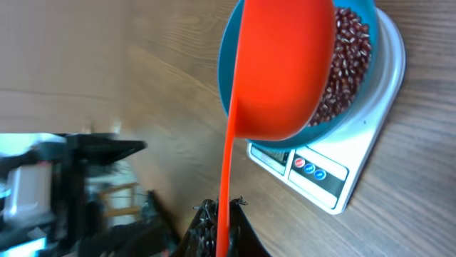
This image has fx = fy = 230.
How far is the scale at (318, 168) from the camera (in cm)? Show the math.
Physical size ≈ 18.2 cm
Edges: (288, 185), (405, 63)
Size in pixels = √((405 − 288)² + (185 − 63)²) = 169 px
Distance from the camera = focal length × physical size / size in pixels = 230 × 18.2 / 169 = 24.8 cm
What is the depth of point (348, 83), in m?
0.206
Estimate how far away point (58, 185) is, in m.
0.242
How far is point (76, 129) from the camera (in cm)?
91.3
